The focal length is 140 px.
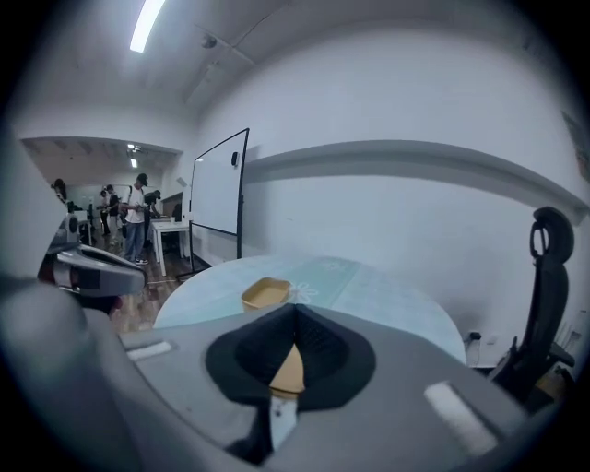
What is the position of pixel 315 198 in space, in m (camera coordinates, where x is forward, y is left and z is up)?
(1.033, -0.145, 0.278)

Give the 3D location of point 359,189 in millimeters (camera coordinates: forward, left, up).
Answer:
(856, -414, 304)

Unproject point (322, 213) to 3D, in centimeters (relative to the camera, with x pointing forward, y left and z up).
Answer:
(101.4, -18.9, 16.1)

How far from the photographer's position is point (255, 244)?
1433mm

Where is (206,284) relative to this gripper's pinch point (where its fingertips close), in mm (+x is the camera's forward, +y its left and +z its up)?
(357, 341, -136)

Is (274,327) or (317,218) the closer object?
(274,327)

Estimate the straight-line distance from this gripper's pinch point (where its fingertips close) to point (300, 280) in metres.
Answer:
0.504

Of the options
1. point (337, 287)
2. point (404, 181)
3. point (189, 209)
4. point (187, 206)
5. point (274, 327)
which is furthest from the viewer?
point (187, 206)

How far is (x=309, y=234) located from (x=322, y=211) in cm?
20.6

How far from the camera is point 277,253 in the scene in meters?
1.277

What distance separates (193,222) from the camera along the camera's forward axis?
168.2 cm

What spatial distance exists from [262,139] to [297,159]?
0.389m

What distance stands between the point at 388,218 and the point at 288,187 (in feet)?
2.672

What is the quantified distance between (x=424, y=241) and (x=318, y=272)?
2.186ft

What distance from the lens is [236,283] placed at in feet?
1.664

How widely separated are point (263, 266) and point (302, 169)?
826 millimetres

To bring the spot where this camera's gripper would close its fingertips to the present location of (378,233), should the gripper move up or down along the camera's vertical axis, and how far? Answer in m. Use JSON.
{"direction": "up", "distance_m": 0.062}

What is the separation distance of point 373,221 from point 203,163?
1.958 metres

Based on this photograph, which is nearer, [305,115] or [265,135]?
[305,115]

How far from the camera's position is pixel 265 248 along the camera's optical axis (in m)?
1.354

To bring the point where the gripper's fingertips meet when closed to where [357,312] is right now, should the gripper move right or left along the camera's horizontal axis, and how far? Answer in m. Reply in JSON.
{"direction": "right", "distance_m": 0.196}

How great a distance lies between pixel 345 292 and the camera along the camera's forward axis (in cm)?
50.4

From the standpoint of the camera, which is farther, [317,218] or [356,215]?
[317,218]

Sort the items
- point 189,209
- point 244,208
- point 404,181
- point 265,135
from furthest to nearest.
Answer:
point 189,209 → point 244,208 → point 265,135 → point 404,181

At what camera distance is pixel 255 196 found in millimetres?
1388

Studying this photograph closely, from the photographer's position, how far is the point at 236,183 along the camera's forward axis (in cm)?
107.2

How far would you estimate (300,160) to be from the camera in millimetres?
1078
